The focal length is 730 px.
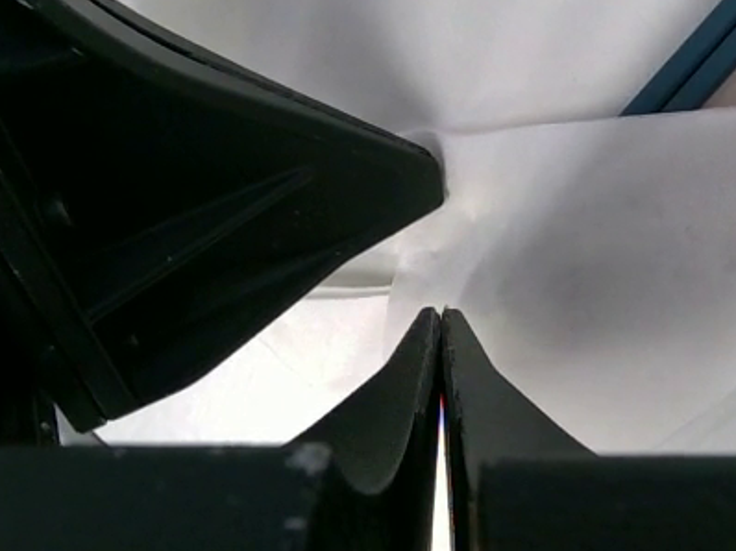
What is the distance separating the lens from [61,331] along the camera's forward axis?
120 mm

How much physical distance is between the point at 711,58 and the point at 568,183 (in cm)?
3.8

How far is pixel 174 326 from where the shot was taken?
0.144 meters

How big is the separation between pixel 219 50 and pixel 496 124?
0.081m

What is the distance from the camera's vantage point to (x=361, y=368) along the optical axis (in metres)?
0.201

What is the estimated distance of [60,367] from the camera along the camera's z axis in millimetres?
124

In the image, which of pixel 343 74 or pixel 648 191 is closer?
pixel 648 191

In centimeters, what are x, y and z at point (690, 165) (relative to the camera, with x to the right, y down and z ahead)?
(6.2, -2.1, 13.1)

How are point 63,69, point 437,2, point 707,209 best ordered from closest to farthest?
point 63,69
point 707,209
point 437,2

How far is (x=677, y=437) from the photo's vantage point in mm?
153

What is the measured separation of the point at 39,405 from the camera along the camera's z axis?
12.5 centimetres

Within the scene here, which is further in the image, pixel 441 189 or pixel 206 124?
pixel 441 189

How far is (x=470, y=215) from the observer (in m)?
0.166

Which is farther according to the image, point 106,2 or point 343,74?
point 343,74

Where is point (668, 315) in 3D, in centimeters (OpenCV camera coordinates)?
(6.1, 0.8, 14.3)

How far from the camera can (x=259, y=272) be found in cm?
15.0

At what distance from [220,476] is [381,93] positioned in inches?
5.73

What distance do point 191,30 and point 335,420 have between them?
14.1 centimetres

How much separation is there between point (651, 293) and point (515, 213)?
0.034 metres

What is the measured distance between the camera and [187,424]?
9.93 inches

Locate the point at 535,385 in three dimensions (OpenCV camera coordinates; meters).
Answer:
(0.039, 0.025, 0.164)

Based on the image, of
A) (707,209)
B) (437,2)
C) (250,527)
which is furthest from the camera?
(437,2)

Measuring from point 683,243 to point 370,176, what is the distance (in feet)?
0.211
